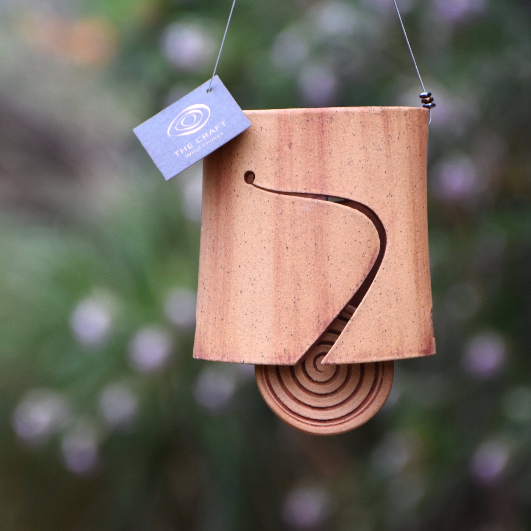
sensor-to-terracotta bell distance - 0.45 metres
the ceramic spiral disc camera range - 0.48 metres
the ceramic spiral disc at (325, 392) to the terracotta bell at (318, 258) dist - 0.07 metres
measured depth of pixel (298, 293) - 0.45 metres
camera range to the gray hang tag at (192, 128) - 0.46 metres
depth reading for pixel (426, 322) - 0.47 metres
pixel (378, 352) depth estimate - 0.45 metres
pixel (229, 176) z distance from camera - 0.47 metres
